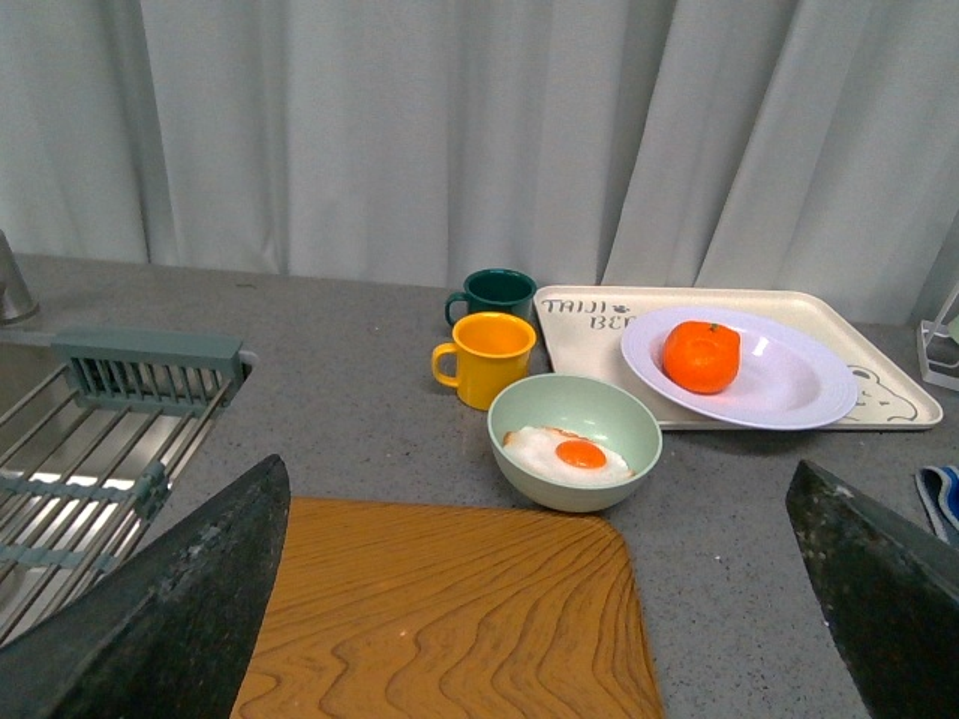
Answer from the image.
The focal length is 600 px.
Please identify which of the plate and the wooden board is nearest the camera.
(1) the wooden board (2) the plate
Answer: 1
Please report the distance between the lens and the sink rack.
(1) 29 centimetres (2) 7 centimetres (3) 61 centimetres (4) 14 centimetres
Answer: 3
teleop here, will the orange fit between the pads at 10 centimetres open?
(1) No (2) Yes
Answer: 2
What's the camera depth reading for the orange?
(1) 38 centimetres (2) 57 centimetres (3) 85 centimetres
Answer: 2
